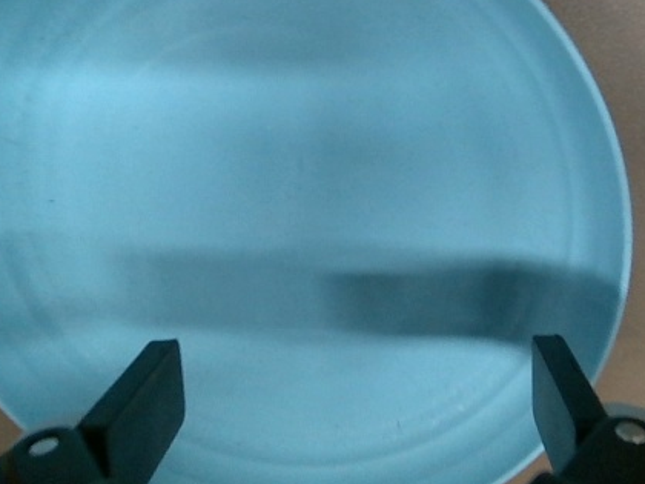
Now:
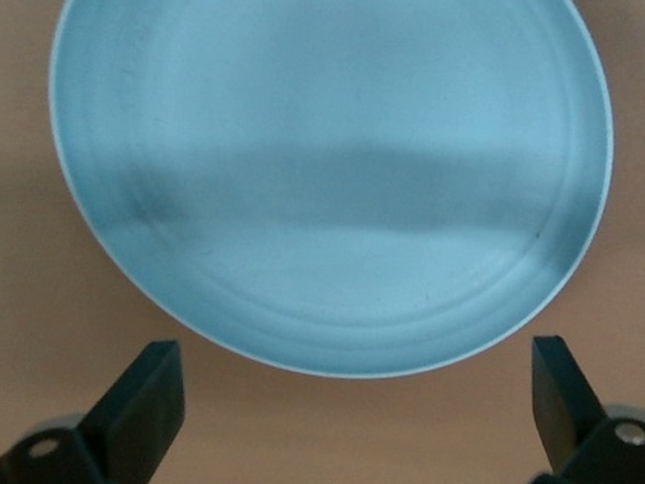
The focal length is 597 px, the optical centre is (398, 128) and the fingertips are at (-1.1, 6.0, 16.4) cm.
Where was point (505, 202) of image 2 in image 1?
[495, 303]
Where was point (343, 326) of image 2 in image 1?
[291, 465]
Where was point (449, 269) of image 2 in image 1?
[425, 387]
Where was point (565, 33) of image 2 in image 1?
[569, 100]
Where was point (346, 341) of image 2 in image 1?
out of view
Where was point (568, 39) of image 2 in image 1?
[573, 108]
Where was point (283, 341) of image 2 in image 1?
out of view
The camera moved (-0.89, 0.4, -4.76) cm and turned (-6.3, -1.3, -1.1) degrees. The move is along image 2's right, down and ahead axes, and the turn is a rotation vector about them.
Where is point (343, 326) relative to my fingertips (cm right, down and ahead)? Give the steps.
In image 1: (291, 465)
Lens distortion: small
Without the rotation = (291, 465) rotated by (6.3, 1.3, 1.1) degrees = (305, 380)
Disparity in y = 380 - 326 = 54 px
Pixels from centre = 380 - 128 = 252 px
Depth = (focal length * move down - pixels from centre * move ahead) / disparity = (597 * 0.4 - 252 * (-4.76)) / 54 = (238.8 - (-1199.52)) / 54 = 1438.32 / 54 = 26.6 cm
Right of the camera = (x - centre x) * depth / focal length = (343 - 398) * 26.6 / 597 = -2.5 cm
Down from the camera = (y - centre y) * depth / focal length = (326 - 128) * 26.6 / 597 = 8.8 cm
From the fingertips = (right, down, depth) - fingertips = (-2.5, 8.8, 26.6) - (-1.1, 6.0, 16.4) = (-1.4, 2.8, 10.2) cm
Between the fingers? no
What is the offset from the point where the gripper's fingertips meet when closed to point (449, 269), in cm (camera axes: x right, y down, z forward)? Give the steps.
In image 1: (425, 387)
Lens distortion: small
Without the rotation = (425, 387) rotated by (6.3, 1.3, 1.1) degrees = (433, 313)
Disparity in y = 313 - 269 = 44 px
Pixels from centre = 313 - 128 = 185 px
Depth = (focal length * move down - pixels from centre * move ahead) / disparity = (597 * 0.4 - 185 * (-4.76)) / 44 = (238.8 - (-880.6)) / 44 = 1119.4 / 44 = 25.4 cm
Right of the camera = (x - centre x) * depth / focal length = (449 - 398) * 25.4 / 597 = 2.2 cm
Down from the camera = (y - centre y) * depth / focal length = (269 - 128) * 25.4 / 597 = 6.0 cm
From the fingertips = (right, down, depth) - fingertips = (2.2, 6.0, 25.4) - (-1.1, 6.0, 16.4) = (3.3, 0.0, 9.0) cm
Between the fingers? no
